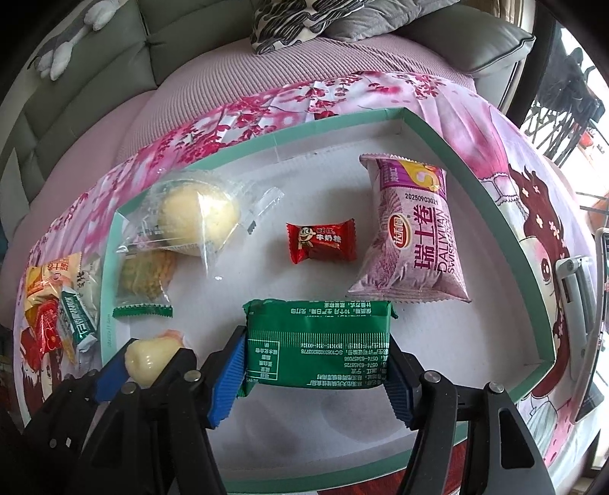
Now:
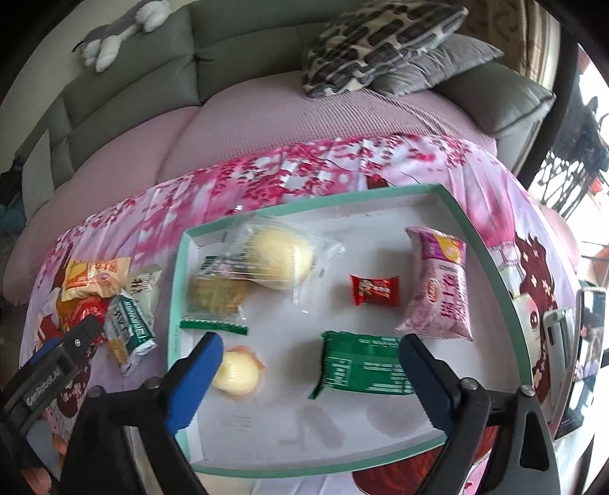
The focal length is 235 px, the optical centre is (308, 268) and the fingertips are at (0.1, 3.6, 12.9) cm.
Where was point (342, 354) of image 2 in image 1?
[267, 334]
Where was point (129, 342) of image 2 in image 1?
[73, 340]
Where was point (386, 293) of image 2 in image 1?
[335, 242]
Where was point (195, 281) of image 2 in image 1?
[124, 263]
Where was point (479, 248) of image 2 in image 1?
[465, 176]
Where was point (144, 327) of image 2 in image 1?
[86, 321]
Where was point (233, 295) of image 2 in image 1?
[154, 271]
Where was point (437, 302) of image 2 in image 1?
[407, 247]
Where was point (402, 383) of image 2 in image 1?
[362, 371]
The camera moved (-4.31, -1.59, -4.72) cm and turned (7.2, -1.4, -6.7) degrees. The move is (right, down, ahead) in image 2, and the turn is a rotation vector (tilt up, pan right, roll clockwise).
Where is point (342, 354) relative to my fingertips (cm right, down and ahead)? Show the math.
Match in image 1: (267, 334)
Lens distortion: small
Corrected for the turn = (267, 334) rotated by (-7.2, 1.4, 6.7) degrees = (262, 362)
Parallax in x = 262 - 342 = -80 px
Pixels from centre = 262 - 308 = -46 px
Depth = (focal length × move right - pixels from centre × move ahead) / parallax = (235 × (-4.31) - (-46) × (-4.72)) / (-80) = (-1012.85 - 217.12) / (-80) = -1229.97 / (-80) = 15.4 cm
Right of the camera ≈ 2.3 cm
Down from the camera ≈ 5.9 cm
From the fingertips = (right, down, depth) - fingertips = (2.3, 5.9, 15.4) - (0.1, 3.6, 12.9) = (2.2, 2.3, 2.5) cm
Is that point where the fingertips would close? no
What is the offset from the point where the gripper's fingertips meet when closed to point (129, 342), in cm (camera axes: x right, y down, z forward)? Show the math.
Match in image 1: (73, 340)
Lens distortion: too large to triangulate
Depth by eye ≈ 16.1 cm
Right of the camera ≈ -16.5 cm
Down from the camera ≈ 6.8 cm
From the fingertips = (right, down, depth) - fingertips = (-16.5, 6.8, 16.1) - (0.1, 3.6, 12.9) = (-16.6, 3.2, 3.2) cm
Is that point where the fingertips would close? no
